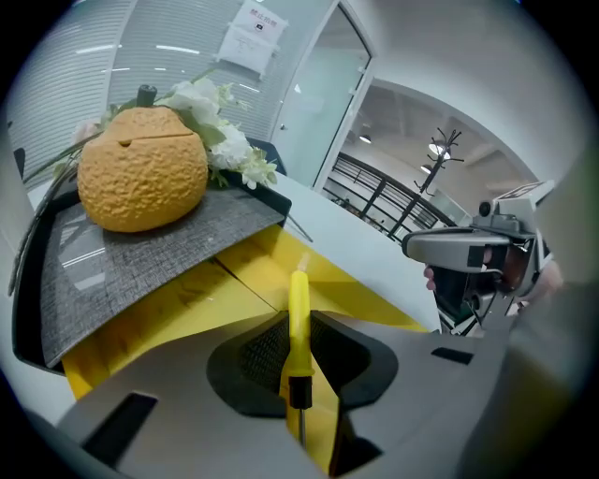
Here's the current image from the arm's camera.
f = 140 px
Q1. I'd like to know the distance between point column 331, row 147 and the slim yellow-handled screwdriver located at column 297, row 314. I need it in millimeters.
A1. 2004

Q2. Which is at less depth: point column 300, row 351 or point column 344, row 174?
A2. point column 300, row 351

Q3. Tell me if point column 406, row 159 is farther away than the slim yellow-handled screwdriver located at column 297, row 314.
A3. yes

Q4. Need depth of point column 383, row 154 from the camera. I need it in millimeters.
A4. 2993

Q5. Find the depth of point column 331, row 147. I need it in millimeters.
A5. 1594

Q6. How far back from the lens is point column 319, row 313? I need it in millimeters.
A6. 102

